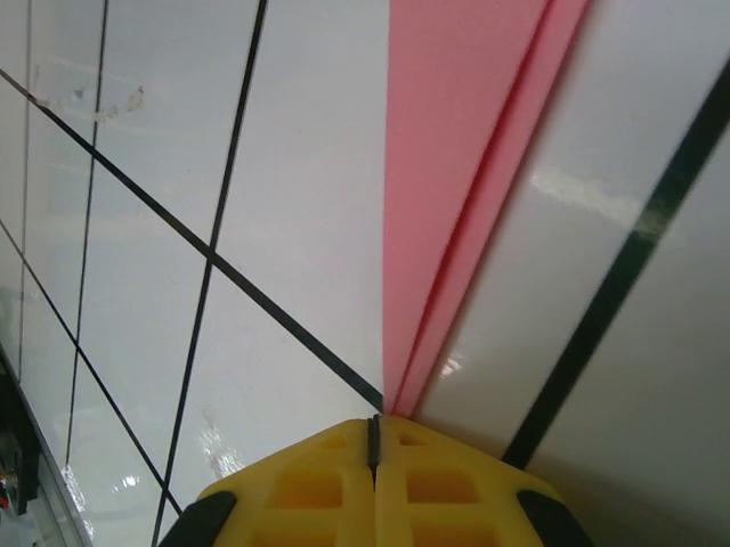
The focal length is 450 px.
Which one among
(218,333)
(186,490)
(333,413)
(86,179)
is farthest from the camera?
(86,179)

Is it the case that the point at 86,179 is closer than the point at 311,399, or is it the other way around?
the point at 311,399

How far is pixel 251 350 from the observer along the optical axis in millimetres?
126

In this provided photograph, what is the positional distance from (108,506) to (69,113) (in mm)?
189

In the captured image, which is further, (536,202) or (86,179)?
(86,179)

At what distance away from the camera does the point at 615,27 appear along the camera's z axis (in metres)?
0.062

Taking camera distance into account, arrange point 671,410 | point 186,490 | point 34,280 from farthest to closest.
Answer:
point 34,280 → point 186,490 → point 671,410

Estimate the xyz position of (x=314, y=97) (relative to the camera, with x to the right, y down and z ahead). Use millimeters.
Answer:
(-11, -41, 101)

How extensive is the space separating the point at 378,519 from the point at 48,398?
294mm

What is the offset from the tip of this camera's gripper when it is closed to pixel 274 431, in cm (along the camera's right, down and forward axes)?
(-2.7, 0.7, 2.9)

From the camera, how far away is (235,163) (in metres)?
0.123

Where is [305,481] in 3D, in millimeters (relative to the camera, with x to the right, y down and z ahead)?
(-9, 32, 72)

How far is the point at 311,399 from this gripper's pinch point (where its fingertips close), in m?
0.024

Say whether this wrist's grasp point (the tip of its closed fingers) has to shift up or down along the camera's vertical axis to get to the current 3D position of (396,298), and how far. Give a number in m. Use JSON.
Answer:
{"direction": "up", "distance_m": 0.031}

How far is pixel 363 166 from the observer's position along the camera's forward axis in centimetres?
9.3

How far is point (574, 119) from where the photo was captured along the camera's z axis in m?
0.066

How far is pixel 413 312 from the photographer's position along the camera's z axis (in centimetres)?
8.7

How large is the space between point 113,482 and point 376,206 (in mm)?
202

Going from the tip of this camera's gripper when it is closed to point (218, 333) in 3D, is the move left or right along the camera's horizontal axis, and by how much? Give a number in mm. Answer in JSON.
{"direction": "left", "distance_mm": 47}

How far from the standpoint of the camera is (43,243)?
252mm

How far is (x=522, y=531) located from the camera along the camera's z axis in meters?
0.055

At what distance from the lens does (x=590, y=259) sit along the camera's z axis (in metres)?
0.067

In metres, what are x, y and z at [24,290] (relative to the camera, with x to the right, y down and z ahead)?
(-0.221, 0.008, 0.290)

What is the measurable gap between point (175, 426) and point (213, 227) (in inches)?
3.08

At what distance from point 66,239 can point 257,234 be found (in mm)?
161

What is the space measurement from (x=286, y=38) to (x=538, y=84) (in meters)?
0.065

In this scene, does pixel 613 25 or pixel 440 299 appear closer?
pixel 613 25
